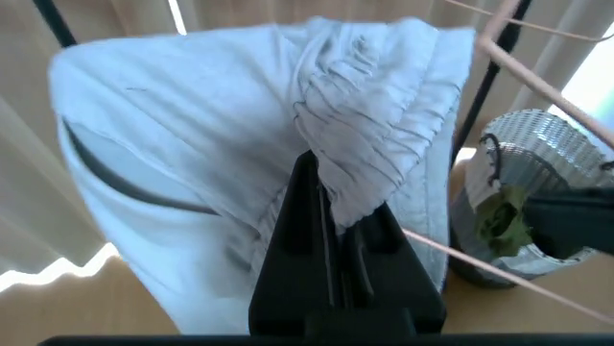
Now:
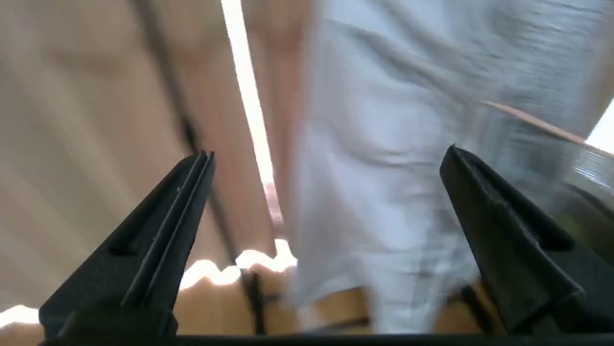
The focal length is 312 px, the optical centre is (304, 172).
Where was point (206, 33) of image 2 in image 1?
out of view
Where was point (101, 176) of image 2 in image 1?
[23, 148]
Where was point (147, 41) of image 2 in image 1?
out of view
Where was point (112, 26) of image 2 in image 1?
out of view
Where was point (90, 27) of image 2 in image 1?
out of view
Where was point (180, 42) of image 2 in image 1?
out of view
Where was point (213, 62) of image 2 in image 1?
[139, 16]
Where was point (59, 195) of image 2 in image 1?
out of view
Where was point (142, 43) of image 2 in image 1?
out of view
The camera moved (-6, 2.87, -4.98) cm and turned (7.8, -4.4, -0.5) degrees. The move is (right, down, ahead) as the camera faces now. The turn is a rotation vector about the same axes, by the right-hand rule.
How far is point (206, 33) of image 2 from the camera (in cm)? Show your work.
In image 1: out of view, so can't triangulate
Depth ≈ 64.4 cm
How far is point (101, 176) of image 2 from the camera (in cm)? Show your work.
In image 1: (23, 148)
Lens distortion: small
With the camera's turn undone = (23, 148) rotated by (-7.8, 4.4, 0.5) degrees = (64, 189)
Shift in x = 64 − 101 = -37 px
Pixels from centre = 64 − 304 = -240 px
Depth = (focal length × move right − pixels from centre × move ahead) ÷ shift = (312 × (-6) − (-240) × (-4.98)) ÷ (-37) = (-1872 − 1195.2) ÷ (-37) = -3067.2 ÷ (-37) = 82.9 cm
